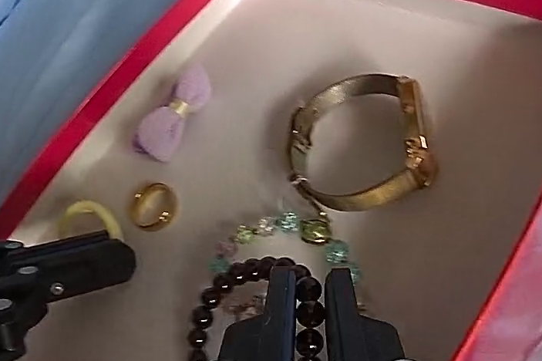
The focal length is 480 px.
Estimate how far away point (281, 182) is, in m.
0.19
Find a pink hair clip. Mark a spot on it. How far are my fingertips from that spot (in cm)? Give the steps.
Where the fingertips would meet: pixel (308, 288), depth ~ 12.9 cm
Pink hair clip: pixel (159, 135), depth ~ 21.0 cm
Forward = object depth - fingertip depth = 21.0 - 12.9 = 8.1 cm
Right of the fingertips ~ -6.7 cm
Down from the fingertips ~ -4.7 cm
Total distance = sqrt(forward**2 + right**2 + down**2) = sqrt(8.1**2 + (-6.7)**2 + (-4.7)**2) = 11.5 cm
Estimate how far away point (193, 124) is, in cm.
22.7
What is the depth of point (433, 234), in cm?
15.2
